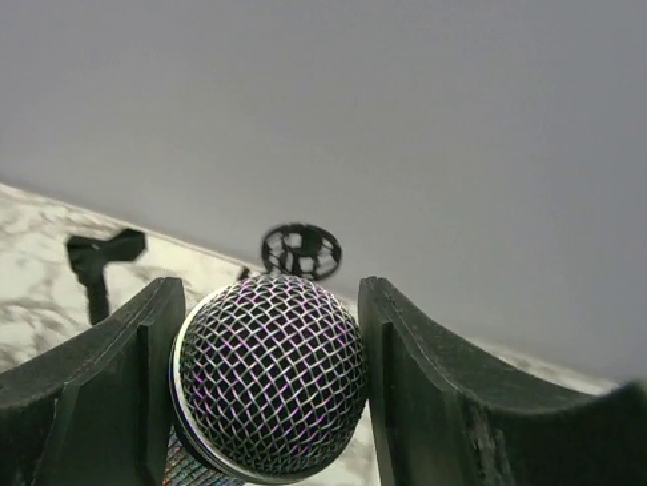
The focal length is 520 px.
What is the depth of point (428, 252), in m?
0.750
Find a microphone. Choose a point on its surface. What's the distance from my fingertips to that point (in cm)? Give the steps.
Where the fingertips would meet: pixel (273, 290), depth ≈ 14.9 cm
Microphone: pixel (269, 368), depth ≈ 11.1 cm
Ahead = object depth - fingertip depth = 11.1 - 14.9 = -3.8 cm
Right of the fingertips ≈ 0.1 cm
Down from the fingertips ≈ 1.1 cm
Total distance = √(ahead² + right² + down²) = √((-3.8)² + 0.1² + 1.1²) = 4.0 cm
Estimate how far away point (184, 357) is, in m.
0.120
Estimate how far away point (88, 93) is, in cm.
75.0
